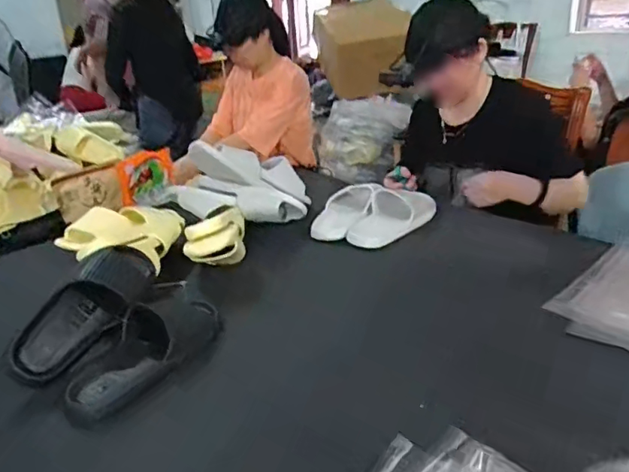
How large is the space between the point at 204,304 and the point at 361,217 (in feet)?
1.320

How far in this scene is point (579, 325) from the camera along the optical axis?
2.463 ft

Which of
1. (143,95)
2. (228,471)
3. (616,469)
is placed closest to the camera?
(616,469)

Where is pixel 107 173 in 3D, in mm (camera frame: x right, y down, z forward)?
(-493, -148, 1273)

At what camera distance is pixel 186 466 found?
73.6cm

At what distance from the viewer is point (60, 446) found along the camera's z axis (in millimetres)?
798

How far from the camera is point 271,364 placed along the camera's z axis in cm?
81.3

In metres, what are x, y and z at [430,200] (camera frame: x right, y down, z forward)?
(0.258, -0.080, 1.216)

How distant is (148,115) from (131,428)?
2062 mm

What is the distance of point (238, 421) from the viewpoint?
0.776m

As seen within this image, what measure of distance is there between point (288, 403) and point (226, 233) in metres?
0.357

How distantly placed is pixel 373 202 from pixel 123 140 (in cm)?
132.4

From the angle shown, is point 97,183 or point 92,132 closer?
point 97,183

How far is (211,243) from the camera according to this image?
3.250 feet

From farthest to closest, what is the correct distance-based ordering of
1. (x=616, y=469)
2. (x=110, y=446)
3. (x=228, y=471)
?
(x=228, y=471), (x=110, y=446), (x=616, y=469)

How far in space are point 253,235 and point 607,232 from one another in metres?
1.012

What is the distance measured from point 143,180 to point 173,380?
772mm

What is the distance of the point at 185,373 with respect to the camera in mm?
746

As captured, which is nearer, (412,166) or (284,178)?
(284,178)

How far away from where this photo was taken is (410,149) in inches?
59.81

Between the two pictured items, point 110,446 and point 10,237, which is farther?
point 10,237

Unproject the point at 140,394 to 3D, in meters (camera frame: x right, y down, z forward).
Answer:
(-0.230, 0.211, 0.709)

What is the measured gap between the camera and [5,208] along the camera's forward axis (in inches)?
60.30
